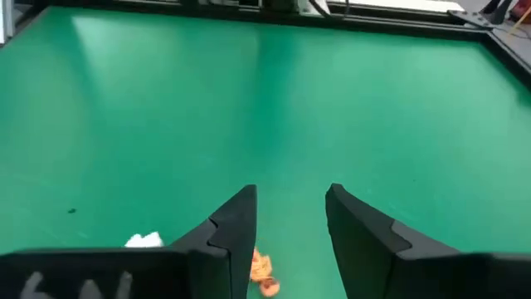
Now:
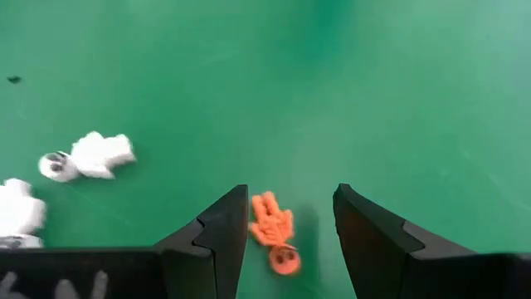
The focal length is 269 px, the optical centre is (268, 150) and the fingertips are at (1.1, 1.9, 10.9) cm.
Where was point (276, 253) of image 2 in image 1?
[264, 283]
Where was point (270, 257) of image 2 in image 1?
[260, 287]
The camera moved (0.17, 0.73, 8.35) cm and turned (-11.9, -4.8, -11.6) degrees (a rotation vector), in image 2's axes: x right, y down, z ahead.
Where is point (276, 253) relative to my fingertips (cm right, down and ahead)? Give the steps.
Match in image 1: (264, 283)
Lens distortion: small
With the camera's turn undone = (264, 283) rotated by (11.9, 4.8, 11.6) degrees = (267, 218)
Disparity in y = 218 − 253 = -35 px
Pixels from centre = 218 − 150 = 68 px
Depth = (focal length × move down − pixels from centre × move ahead) ÷ disparity = (269 × 0.73 − 68 × 8.35) ÷ (-35) = (196.37 − 567.8) ÷ (-35) = -371.43 ÷ (-35) = 10.6 cm
Right of the camera = (x − centre x) × depth ÷ focal length = (276 − 268) × 10.6 ÷ 269 = 0.3 cm
Down from the camera = (y − centre y) × depth ÷ focal length = (253 − 150) × 10.6 ÷ 269 = 4.1 cm
From the fingertips = (right, down, depth) − fingertips = (0.3, 4.1, 10.6) − (1.1, 1.9, 10.9) = (-0.8, 2.2, -0.3) cm
Is that point where the fingertips would close? no
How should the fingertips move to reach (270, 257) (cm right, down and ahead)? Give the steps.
Match in image 1: (260, 287)
Lens distortion: small
With the camera's turn undone = (260, 287) rotated by (11.9, 4.8, 11.6) degrees = (262, 221)
Disparity in y = 221 − 257 = -36 px
Pixels from centre = 221 − 150 = 71 px
Depth = (focal length × move down − pixels from centre × move ahead) ÷ disparity = (269 × 0.73 − 71 × 8.35) ÷ (-36) = (196.37 − 592.85) ÷ (-36) = -396.48 ÷ (-36) = 11.0 cm
Right of the camera = (x − centre x) × depth ÷ focal length = (270 − 268) × 11.0 ÷ 269 = 0.1 cm
Down from the camera = (y − centre y) × depth ÷ focal length = (257 − 150) × 11.0 ÷ 269 = 4.4 cm
From the fingertips = (right, down, depth) − fingertips = (0.1, 4.4, 11.0) − (1.1, 1.9, 10.9) = (-1.0, 2.5, 0.1) cm
Is that point where the fingertips would close? no
